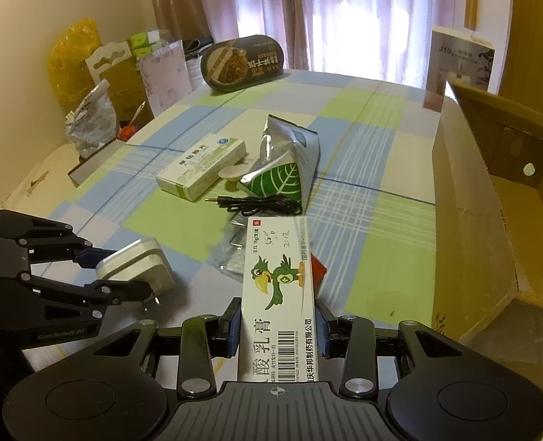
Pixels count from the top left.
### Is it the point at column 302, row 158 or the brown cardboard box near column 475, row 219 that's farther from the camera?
The point at column 302, row 158.

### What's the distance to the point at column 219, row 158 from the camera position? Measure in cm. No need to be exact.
37 cm.

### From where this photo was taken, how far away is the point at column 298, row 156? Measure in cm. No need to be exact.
32 cm.

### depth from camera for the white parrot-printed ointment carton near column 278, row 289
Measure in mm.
135 mm.

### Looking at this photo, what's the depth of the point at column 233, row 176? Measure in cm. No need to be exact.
36 cm.

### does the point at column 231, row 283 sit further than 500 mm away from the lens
No.

